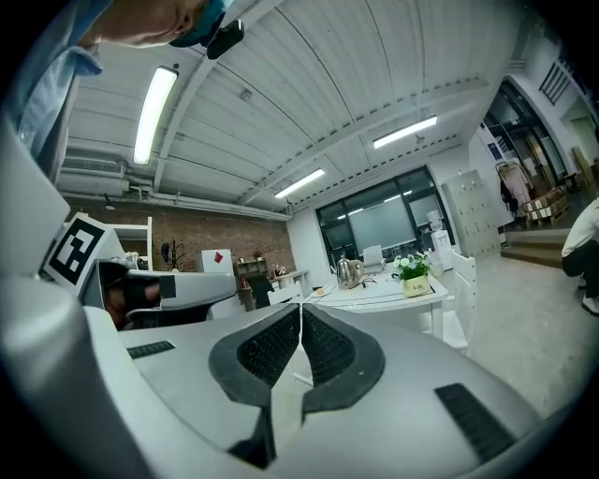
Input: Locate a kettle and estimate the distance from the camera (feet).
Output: (348, 272), 3.1 feet
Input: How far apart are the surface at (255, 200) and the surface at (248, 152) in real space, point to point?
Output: They're about 5.8 feet apart.
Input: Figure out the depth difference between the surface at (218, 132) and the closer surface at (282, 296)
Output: 1.2 feet more distance.
